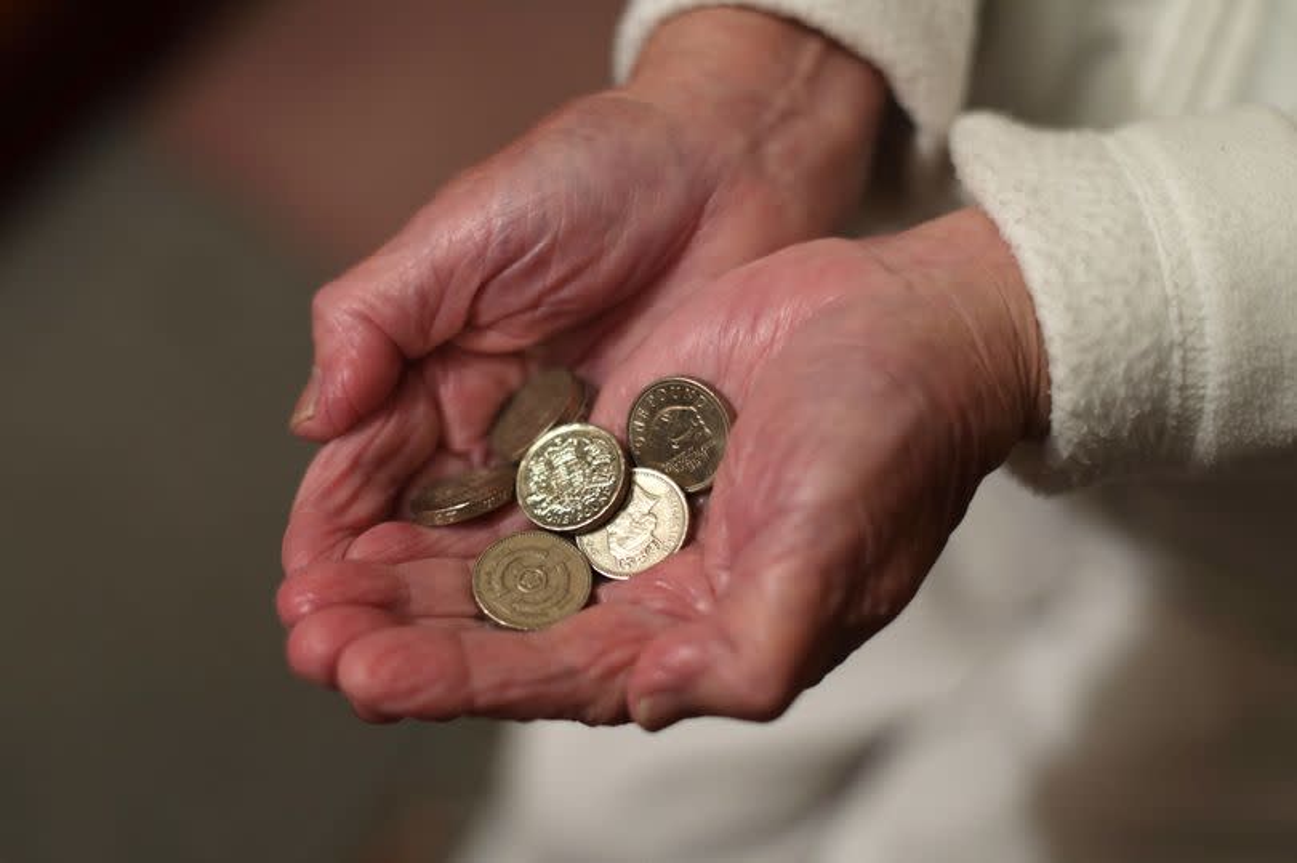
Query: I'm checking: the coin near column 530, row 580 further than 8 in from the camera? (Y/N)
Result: Y
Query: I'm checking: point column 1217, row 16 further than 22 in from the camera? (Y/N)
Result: N
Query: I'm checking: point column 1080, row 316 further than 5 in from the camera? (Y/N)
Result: Y
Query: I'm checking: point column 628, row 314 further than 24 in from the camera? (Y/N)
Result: N
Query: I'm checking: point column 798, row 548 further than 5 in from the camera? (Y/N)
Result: Y
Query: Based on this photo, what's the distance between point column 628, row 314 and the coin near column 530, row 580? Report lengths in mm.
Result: 69 mm
